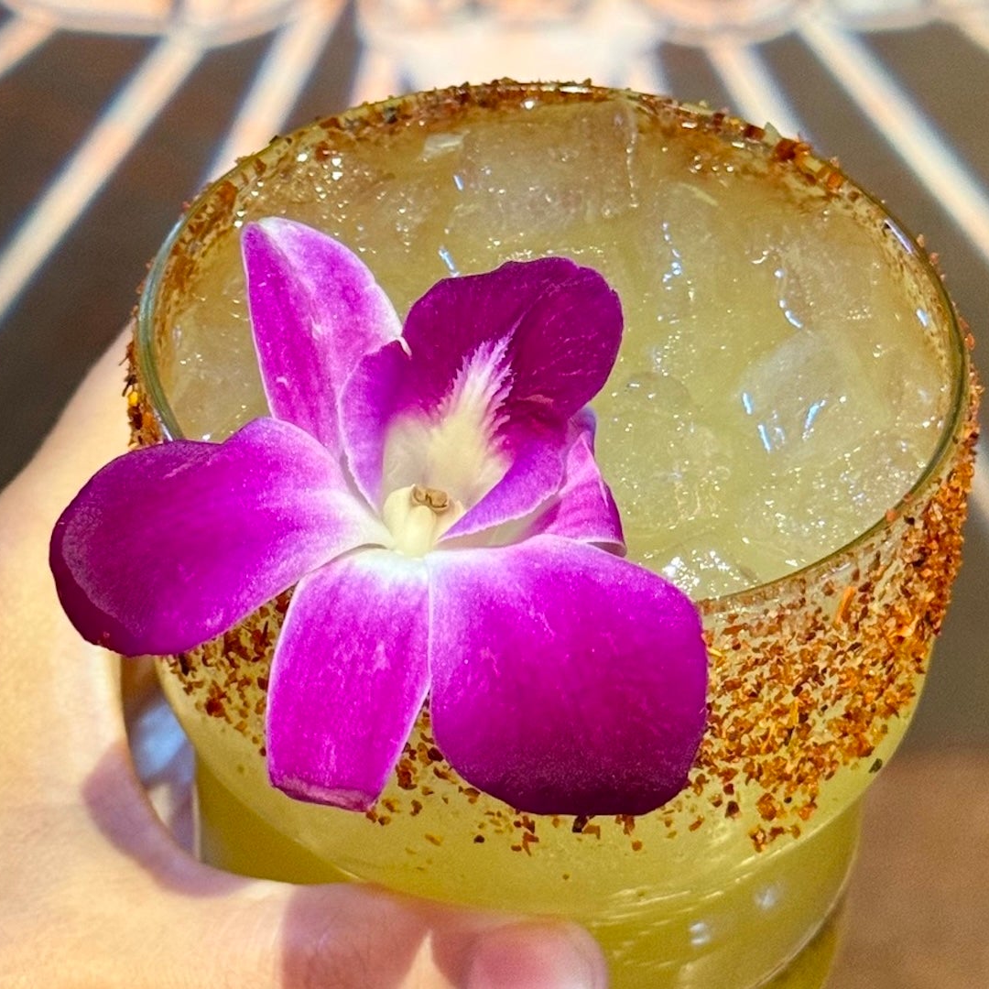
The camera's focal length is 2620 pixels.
Does the camera see the glass rim at a greater distance than the purple orchid? Yep.
Under 24 inches from the camera, the orchid petal near <201, 536>? Yep.
How far would I have to move to get from the orchid petal near <201, 536> to the glass rim near <647, 101> in a straight line in inches? Digits only. 3.9
Guess how far point <317, 564> is from the lens. Report lengths in inches. Digits only. 9.9
quick q: point <311, 443> farther from cam than the glass base? Nope.
